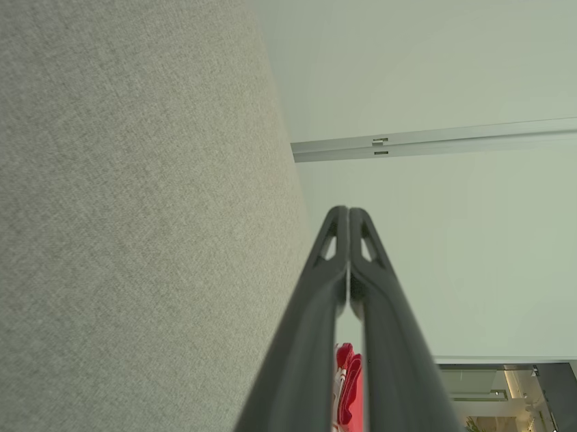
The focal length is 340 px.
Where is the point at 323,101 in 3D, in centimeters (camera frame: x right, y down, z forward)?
(7.8, -25.6, 72.8)

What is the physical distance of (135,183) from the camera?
0.18 metres

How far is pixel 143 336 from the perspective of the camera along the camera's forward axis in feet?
0.63

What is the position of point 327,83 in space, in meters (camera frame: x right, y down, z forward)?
(0.085, -0.285, 0.699)

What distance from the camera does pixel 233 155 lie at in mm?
278

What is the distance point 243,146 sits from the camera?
0.970ft

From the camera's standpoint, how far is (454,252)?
37.34 inches

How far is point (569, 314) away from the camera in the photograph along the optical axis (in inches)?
40.74

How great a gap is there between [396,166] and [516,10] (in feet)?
1.31

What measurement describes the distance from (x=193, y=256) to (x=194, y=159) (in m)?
0.06

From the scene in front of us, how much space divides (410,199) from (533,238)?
38.7 centimetres

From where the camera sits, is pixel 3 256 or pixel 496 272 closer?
pixel 3 256

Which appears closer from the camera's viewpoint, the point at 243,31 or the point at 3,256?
the point at 3,256

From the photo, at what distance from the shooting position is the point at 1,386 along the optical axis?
133 millimetres

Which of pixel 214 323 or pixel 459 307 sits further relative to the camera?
pixel 459 307

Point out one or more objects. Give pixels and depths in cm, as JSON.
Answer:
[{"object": "red garment", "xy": [349, 389], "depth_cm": 50.9}]

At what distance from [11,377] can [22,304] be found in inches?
1.07

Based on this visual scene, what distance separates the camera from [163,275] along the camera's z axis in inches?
8.08
